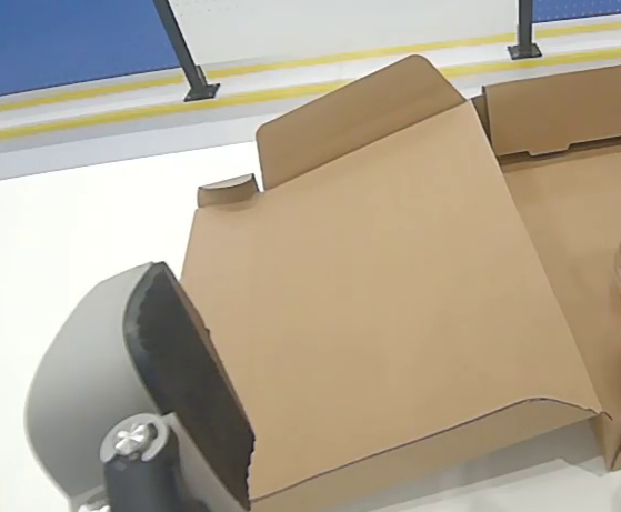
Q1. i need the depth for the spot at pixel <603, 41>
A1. Approximately 208.0 centimeters.

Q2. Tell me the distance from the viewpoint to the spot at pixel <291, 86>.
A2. Roughly 235.3 centimeters from the viewpoint.

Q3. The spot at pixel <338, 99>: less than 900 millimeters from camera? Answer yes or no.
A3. Yes.

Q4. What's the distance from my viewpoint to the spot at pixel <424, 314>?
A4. It's roughly 31.8 centimeters from the lens.

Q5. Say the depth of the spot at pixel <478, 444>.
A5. About 25.8 centimeters from the camera.

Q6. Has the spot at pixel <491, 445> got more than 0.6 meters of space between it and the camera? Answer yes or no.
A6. No.

